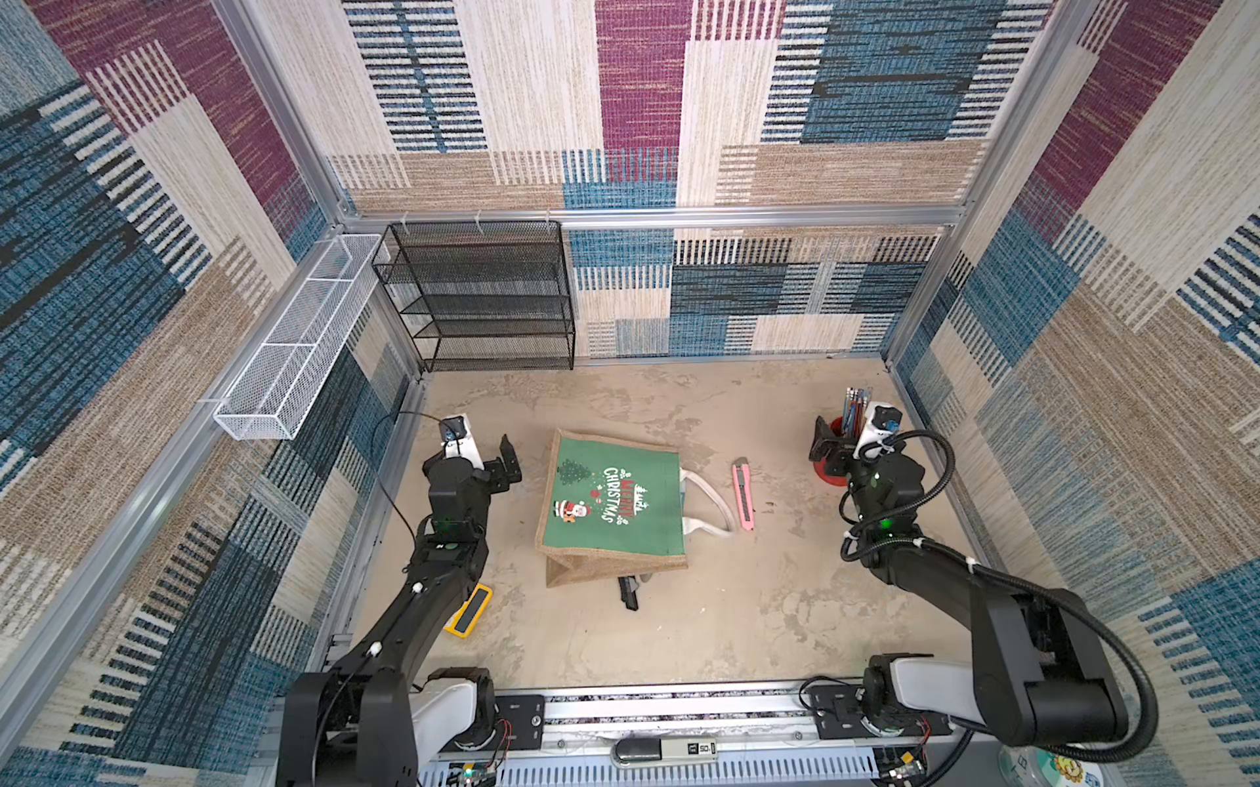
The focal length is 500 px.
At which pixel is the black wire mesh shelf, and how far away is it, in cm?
(453, 293), 113.0 cm
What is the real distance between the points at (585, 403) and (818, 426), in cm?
52.2
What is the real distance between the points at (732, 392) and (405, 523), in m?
0.756
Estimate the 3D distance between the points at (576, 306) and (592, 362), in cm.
16.7
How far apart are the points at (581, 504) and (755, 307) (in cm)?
62.6
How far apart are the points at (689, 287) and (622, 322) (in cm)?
18.1
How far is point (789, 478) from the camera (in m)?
1.026
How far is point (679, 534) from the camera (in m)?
0.841
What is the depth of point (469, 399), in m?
1.165
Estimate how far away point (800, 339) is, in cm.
124.5
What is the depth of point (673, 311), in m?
1.175
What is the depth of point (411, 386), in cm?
126.3
